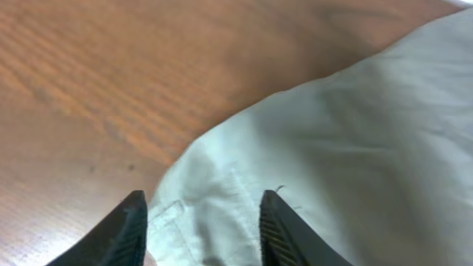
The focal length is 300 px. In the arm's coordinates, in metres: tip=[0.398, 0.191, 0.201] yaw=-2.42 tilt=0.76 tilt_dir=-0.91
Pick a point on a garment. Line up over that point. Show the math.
Garment: pixel (377, 140)
Going straight down, the gripper lands at: (191, 210)
Error right in the image ≈ 0.200 m
Error up in the image ≈ 0.072 m
Image right, in the arm's axes = (cos(yaw), sin(yaw)) = (cos(-2.42), sin(-2.42)) = (-0.751, -0.661)
Image up, in the arm's axes = (-sin(yaw), cos(yaw)) = (0.661, -0.751)
Move = error right × image right + error up × image up = 0.200 × (-0.751, -0.661) + 0.072 × (0.661, -0.751) = (-0.103, -0.186) m
Target = tip + move = (0.398, 0.191) + (-0.103, -0.186) = (0.295, 0.005) m
Length of the move = √((-0.103)² + (-0.186)²) = 0.213 m
Lined up already (within 0.02 m)? 0.213 ≥ 0.02, so no
